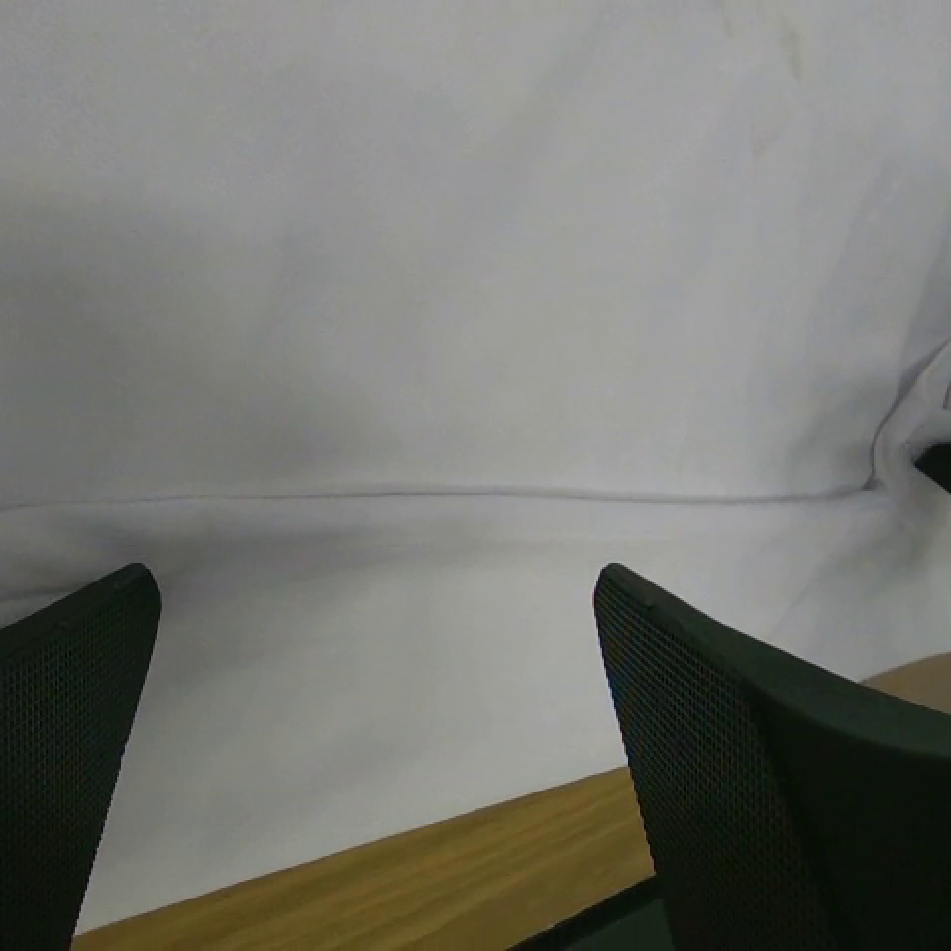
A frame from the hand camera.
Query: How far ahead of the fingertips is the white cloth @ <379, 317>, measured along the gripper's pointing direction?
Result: 2.2 inches
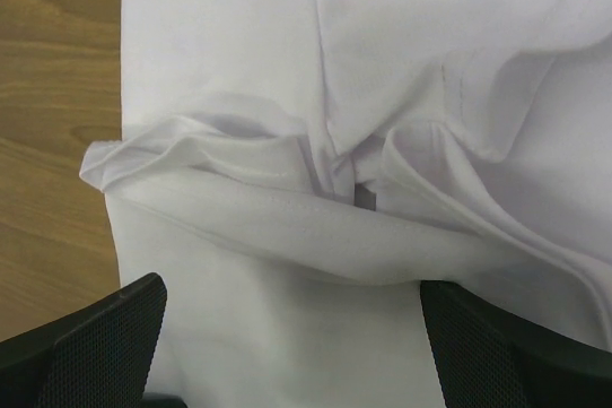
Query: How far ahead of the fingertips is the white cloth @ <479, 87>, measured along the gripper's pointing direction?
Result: 1.2 inches
